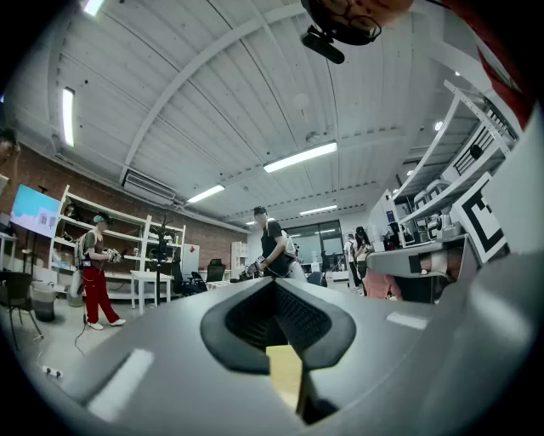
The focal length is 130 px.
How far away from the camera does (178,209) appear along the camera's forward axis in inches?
135.37

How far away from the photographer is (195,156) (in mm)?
2039

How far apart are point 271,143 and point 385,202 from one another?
219.37 inches

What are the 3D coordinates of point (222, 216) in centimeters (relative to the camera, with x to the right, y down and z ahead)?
(-197.0, 6.3, 514.9)

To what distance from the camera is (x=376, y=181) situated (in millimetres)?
3060

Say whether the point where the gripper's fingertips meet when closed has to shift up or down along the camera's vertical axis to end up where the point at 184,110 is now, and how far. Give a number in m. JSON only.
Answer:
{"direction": "up", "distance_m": 1.447}

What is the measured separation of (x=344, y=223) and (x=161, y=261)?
5.773 metres

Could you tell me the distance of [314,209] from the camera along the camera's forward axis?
13.856 ft

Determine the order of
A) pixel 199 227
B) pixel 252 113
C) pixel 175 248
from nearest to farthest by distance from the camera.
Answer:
1. pixel 252 113
2. pixel 175 248
3. pixel 199 227

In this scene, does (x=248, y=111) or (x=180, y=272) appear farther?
(x=180, y=272)

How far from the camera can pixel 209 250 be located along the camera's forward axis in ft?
14.615

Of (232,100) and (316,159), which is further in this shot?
(316,159)

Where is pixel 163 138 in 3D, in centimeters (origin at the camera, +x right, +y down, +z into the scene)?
(-171.6, -124.7, 152.8)

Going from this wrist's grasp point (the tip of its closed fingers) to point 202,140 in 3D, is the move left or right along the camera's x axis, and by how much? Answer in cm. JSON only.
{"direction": "left", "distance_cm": 108.8}

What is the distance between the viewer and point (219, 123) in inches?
59.86

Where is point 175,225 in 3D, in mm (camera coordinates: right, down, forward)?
(-2913, 312, 3442)

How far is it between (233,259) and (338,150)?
5.300 m

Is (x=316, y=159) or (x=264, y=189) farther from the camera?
(x=264, y=189)

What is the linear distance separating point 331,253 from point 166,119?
6153mm

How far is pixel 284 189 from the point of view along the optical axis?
3419mm

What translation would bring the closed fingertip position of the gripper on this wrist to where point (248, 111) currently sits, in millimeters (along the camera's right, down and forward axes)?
(-283, -1427, 1292)

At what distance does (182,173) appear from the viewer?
2.417 m

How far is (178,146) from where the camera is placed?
1.748m

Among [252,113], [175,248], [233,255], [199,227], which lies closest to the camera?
[252,113]

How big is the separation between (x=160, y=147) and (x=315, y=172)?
3.169 m

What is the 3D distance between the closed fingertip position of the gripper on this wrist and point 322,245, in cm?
560.8

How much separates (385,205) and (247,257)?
651.2 centimetres
